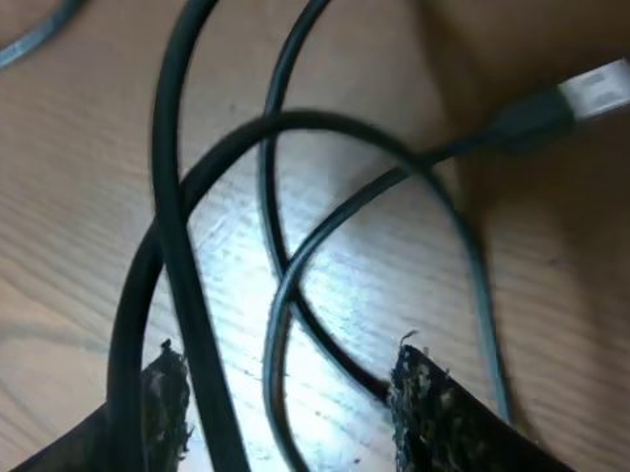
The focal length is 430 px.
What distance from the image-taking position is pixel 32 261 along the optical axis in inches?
7.10

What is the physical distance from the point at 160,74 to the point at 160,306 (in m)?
0.089

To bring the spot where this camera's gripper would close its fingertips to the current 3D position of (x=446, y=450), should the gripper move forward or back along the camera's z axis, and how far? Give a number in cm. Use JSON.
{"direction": "back", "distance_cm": 3.2}

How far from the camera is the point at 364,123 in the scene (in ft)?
0.430

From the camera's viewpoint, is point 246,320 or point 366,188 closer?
point 366,188

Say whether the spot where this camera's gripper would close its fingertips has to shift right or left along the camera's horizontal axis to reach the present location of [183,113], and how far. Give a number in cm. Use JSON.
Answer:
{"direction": "left", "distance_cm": 3.8}

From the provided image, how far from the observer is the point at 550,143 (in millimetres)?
121

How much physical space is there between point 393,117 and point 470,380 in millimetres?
89

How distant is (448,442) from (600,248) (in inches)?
3.53

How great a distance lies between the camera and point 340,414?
160 mm

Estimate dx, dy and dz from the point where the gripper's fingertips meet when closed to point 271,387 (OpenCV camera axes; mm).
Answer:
(-10, 24, 69)

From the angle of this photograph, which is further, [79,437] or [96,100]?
[96,100]

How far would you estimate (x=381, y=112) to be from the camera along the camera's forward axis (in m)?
0.129

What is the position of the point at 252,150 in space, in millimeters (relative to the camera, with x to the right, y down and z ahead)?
(-21, -29, 140)

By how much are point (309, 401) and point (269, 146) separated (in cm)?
9.6

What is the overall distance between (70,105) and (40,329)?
0.107m

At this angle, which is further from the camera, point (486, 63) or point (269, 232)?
point (269, 232)

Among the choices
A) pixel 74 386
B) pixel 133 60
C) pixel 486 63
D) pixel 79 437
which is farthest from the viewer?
pixel 74 386

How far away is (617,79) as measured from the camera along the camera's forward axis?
0.373 ft

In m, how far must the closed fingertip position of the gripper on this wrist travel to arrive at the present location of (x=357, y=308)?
0.058

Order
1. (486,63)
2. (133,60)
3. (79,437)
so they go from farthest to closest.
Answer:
1. (133,60)
2. (486,63)
3. (79,437)

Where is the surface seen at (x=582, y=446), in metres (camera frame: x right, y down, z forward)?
(0.084, 0.067, 0.141)

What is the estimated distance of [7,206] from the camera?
0.576 feet

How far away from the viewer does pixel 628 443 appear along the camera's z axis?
0.450 feet

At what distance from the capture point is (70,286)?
0.584 feet

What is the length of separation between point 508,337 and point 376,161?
6.9 centimetres

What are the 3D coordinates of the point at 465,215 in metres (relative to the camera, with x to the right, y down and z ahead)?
(0.045, -0.006, 0.131)
